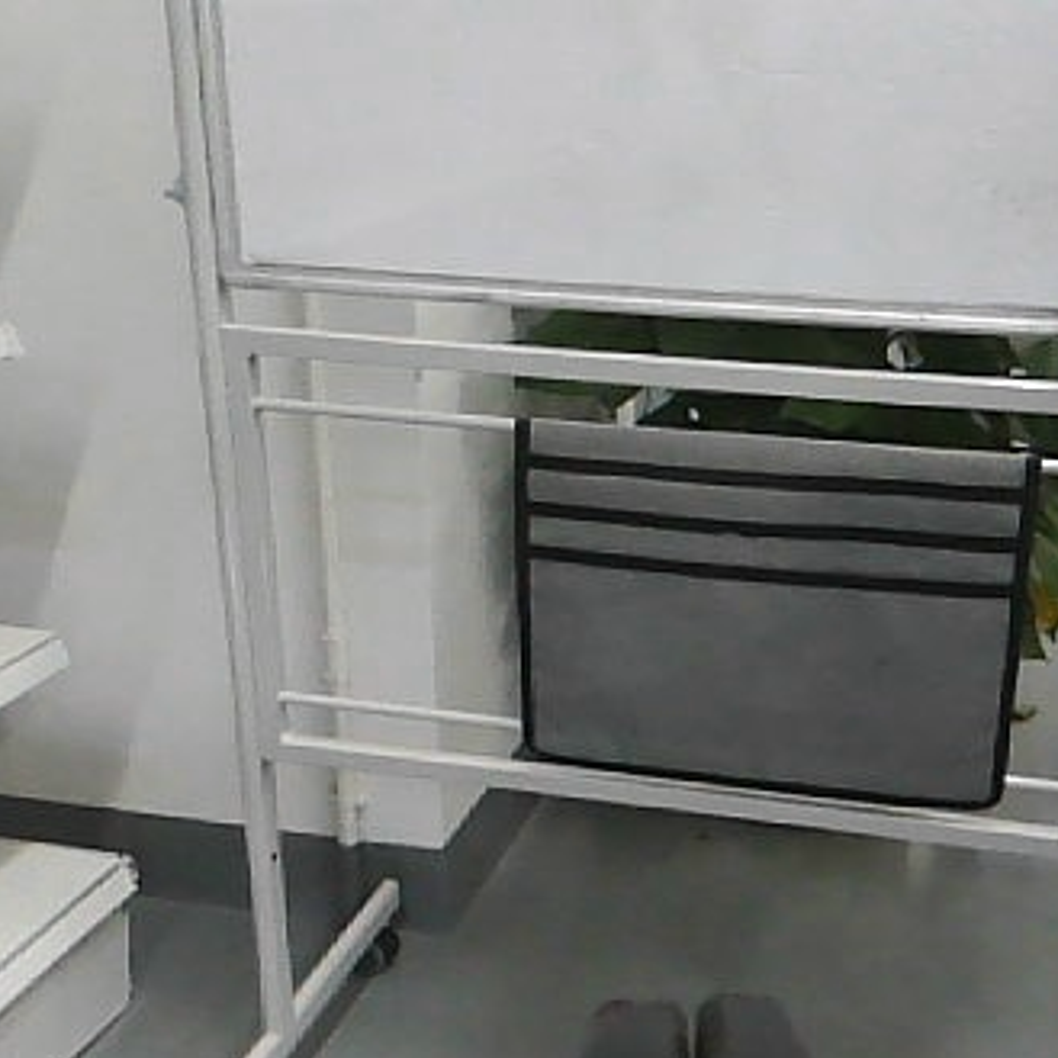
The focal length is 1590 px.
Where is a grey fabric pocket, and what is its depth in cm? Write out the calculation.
Pixel: (757, 609)
Edge pixels: (523, 597), (1020, 633)
Span in pixels = sqrt((1020 - 523)**2 + (633 - 597)**2) = 498 px
Actual span ~ 40.1 cm
Distance = focal length * actual span / span in pixels = 1590 * 40.1 / 498 = 128.0 cm
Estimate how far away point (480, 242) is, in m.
1.210
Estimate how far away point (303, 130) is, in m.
1.208
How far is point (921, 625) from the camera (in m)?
1.233
